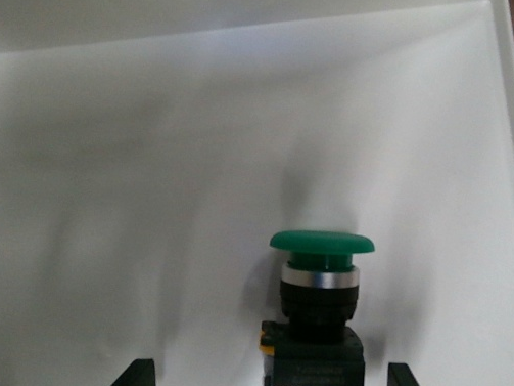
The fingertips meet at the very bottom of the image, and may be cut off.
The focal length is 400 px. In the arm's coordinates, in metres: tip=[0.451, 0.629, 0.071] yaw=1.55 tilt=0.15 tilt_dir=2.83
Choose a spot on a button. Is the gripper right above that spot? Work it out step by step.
Button: pixel (319, 328)
Spot straight below the gripper: (274, 372)
Error right in the picture: about 0.018 m
Error up in the picture: about 0.023 m
Picture right, in the arm's axes = (cos(yaw), sin(yaw)) = (cos(1.55), sin(1.55)) = (0.021, 1.000)
Picture up, in the arm's axes = (-sin(yaw), cos(yaw)) = (-1.000, 0.021)
Move = error right * picture right + error up * picture up = 0.018 * (0.021, 1.000) + 0.023 * (-1.000, 0.021) = (-0.023, 0.018) m
Goal = tip + move = (0.451, 0.629) + (-0.023, 0.018) = (0.428, 0.647) m
Length of the move = sqrt((-0.023)^2 + 0.018^2) = 0.029 m
Lined up (within 0.02 m)? 0.029 >= 0.02, so no
